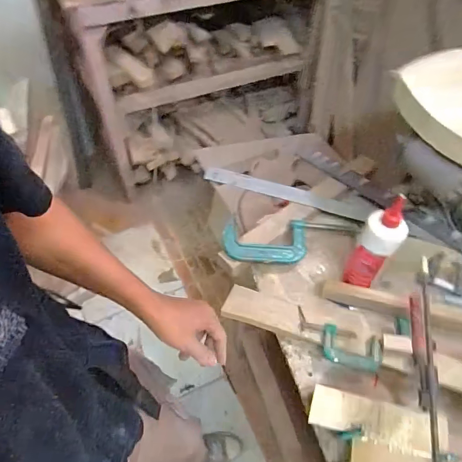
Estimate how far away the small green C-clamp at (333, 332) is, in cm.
65.4
